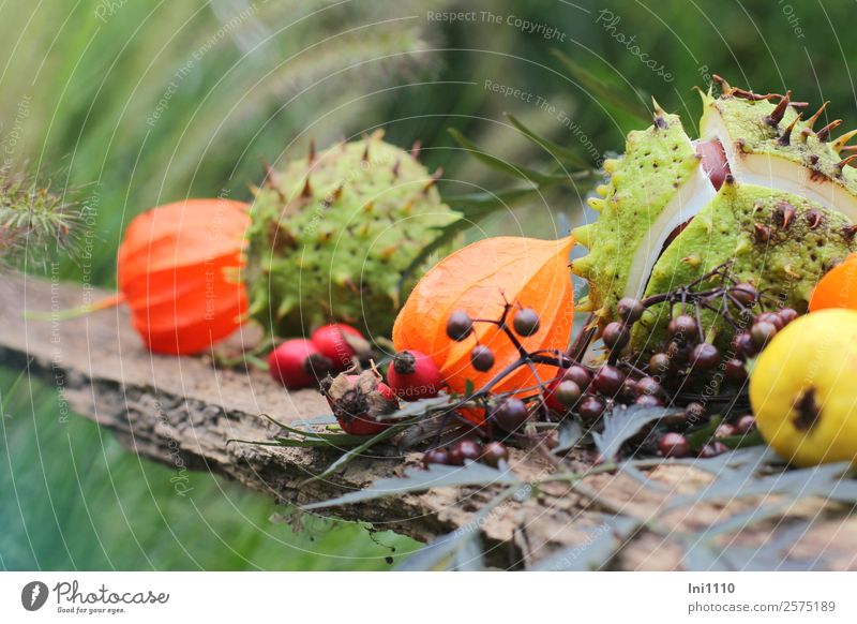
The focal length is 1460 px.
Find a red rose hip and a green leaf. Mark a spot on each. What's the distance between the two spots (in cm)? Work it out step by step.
Red rose hip: at (298, 364), depth ~ 38.2 cm
Green leaf: at (425, 481), depth ~ 29.8 cm
Gap in the image plane ~ 4.0 cm
Depth gap = 38.2 - 29.8 = 8.4 cm
Straight-line distance = sqrt(gap in the image plane**2 + depth gap**2) = sqrt(4.0**2 + 8.4**2) = 9.3 cm
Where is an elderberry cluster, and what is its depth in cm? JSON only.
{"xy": [627, 371], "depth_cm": 31.2}
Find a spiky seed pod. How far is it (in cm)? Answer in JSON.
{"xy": [341, 236], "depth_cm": 38.2}
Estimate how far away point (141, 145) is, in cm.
49.6
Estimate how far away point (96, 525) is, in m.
0.391
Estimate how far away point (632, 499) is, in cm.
28.5
